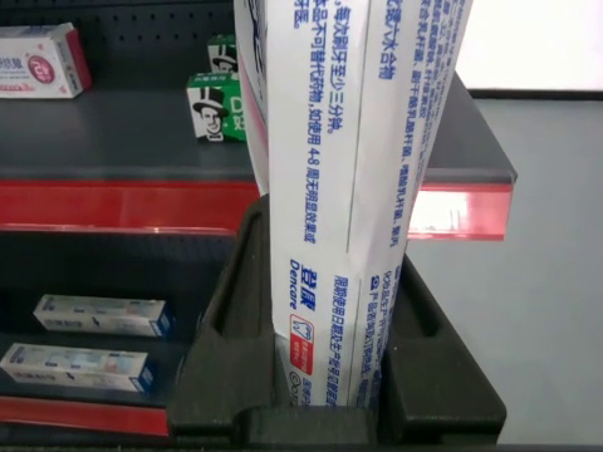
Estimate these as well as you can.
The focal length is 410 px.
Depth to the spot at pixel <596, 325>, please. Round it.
120 cm.

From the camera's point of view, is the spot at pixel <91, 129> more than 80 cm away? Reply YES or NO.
NO.

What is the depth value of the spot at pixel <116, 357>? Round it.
61 cm.

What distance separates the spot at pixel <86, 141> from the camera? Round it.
36 cm.

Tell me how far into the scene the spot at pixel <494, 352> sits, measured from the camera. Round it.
116 cm.

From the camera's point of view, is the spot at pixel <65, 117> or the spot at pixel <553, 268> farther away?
The spot at pixel <553, 268>.

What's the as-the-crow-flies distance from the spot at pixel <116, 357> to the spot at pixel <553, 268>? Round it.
130 cm.

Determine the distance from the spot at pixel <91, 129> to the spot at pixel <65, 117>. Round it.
5 cm.

